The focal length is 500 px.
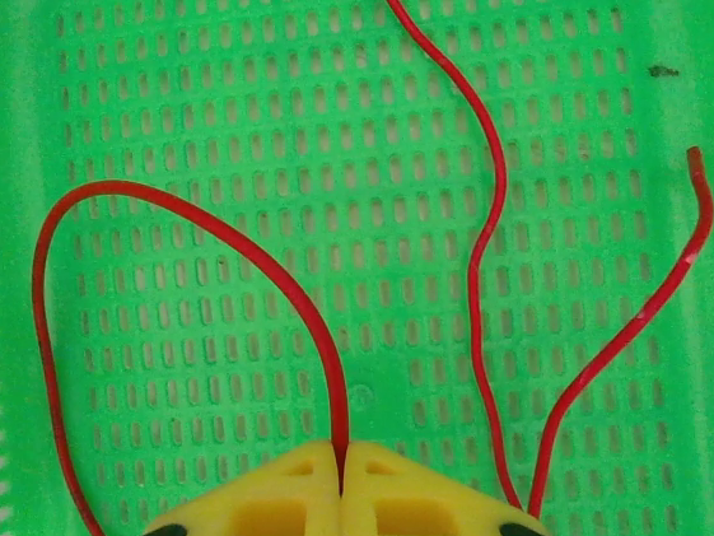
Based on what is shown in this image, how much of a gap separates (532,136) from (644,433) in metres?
0.087

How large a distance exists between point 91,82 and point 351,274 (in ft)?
0.321

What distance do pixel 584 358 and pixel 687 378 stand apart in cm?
2.7

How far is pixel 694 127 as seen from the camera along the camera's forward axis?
0.451ft

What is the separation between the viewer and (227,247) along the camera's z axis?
0.478 ft

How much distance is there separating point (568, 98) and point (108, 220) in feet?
0.449

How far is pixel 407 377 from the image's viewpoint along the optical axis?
142 mm

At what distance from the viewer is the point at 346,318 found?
143 millimetres

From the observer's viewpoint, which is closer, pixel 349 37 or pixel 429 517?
pixel 429 517

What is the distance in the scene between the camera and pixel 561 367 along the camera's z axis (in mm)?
140

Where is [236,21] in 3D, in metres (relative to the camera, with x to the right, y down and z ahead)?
(-0.036, -0.073, 0.147)

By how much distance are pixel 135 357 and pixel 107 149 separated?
0.063 m

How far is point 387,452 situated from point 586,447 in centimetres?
8.1

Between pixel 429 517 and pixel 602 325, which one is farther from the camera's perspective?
pixel 602 325

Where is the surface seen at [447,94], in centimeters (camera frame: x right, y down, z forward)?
(2.5, -4.9, 14.3)

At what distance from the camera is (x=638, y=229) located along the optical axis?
139 mm

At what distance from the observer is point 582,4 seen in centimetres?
14.2

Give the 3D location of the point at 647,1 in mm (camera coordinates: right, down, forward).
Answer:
(78, -72, 140)

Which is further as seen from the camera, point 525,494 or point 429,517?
point 525,494

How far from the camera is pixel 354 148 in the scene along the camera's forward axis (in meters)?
0.145

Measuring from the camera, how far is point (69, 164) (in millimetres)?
146
